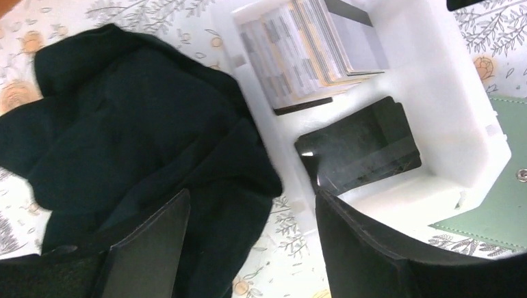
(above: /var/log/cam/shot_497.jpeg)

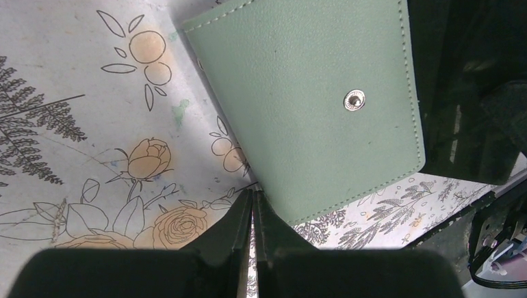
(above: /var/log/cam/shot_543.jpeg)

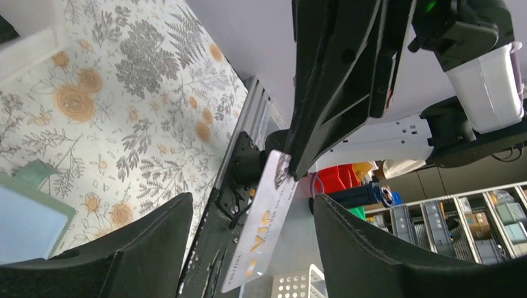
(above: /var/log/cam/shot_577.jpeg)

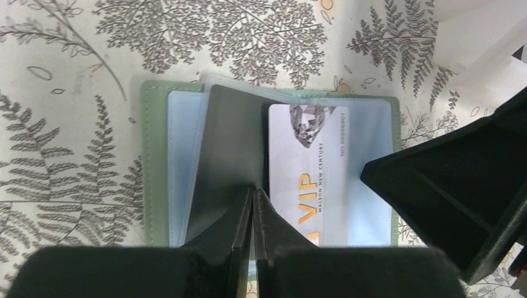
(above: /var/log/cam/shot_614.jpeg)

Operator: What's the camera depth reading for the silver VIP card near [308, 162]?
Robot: about 16.1 centimeters
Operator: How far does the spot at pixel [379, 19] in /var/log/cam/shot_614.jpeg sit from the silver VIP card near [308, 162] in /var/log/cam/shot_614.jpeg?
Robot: about 10.8 centimeters
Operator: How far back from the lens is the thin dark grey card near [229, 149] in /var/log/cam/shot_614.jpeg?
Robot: about 14.8 centimeters
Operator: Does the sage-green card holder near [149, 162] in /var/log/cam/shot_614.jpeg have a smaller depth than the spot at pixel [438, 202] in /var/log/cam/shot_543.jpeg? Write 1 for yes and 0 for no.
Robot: 1
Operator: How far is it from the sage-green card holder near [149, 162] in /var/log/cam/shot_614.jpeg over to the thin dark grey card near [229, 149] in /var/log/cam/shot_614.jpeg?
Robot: about 3.9 centimeters
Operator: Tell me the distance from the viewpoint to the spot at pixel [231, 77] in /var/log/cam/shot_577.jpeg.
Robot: about 67.5 centimeters
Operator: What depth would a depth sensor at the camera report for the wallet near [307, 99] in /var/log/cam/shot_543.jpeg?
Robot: about 11.4 centimeters
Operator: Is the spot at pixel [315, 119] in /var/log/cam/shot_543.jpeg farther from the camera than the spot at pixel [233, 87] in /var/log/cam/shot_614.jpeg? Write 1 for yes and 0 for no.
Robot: 0
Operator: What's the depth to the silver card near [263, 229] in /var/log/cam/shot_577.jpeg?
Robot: about 18.2 centimeters
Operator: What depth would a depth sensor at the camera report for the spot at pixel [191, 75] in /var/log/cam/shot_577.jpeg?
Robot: about 54.4 centimeters
